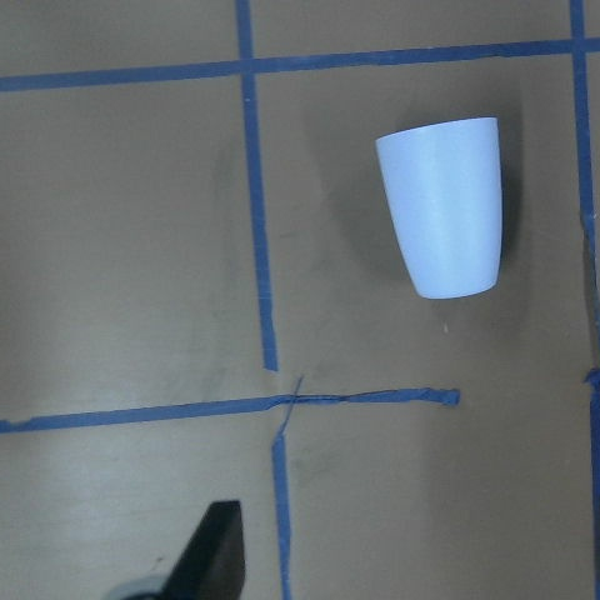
> Give the distance from the end effector fingertips to the cup.
237 millimeters.
